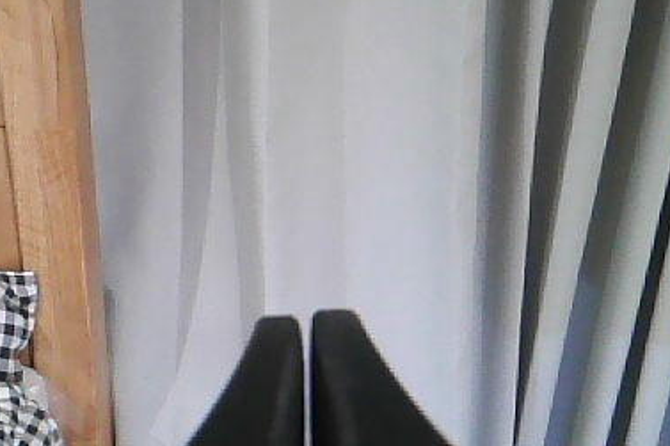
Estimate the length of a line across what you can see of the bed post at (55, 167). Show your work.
Real span ≈ 7.1 cm
Edges: (12, 171), (90, 165)
Span in pixels = √((90 − 12)² + (171 − 165)²) = 78 px
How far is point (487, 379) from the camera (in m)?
1.072
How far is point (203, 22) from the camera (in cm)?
90.2
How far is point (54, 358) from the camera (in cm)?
87.4
